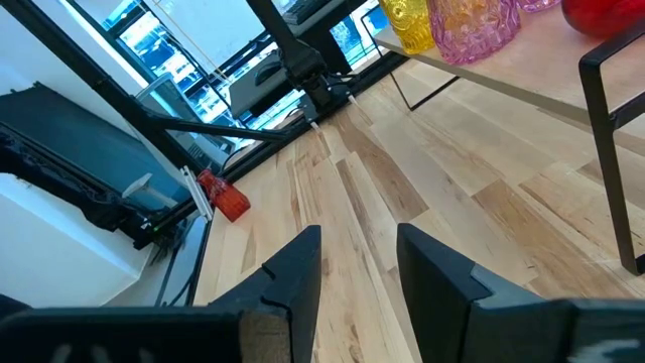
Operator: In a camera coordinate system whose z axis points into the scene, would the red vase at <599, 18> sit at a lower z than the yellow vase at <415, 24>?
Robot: yes
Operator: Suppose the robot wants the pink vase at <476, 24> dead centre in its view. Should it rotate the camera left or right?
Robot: right
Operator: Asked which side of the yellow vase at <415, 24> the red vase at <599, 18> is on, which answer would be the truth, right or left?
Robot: right
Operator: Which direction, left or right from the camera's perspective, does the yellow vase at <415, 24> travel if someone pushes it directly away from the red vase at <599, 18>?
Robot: left
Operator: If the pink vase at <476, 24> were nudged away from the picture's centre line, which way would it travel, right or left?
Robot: right
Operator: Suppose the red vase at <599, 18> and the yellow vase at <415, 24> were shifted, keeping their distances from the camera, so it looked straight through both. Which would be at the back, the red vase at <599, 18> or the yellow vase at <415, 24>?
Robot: the yellow vase
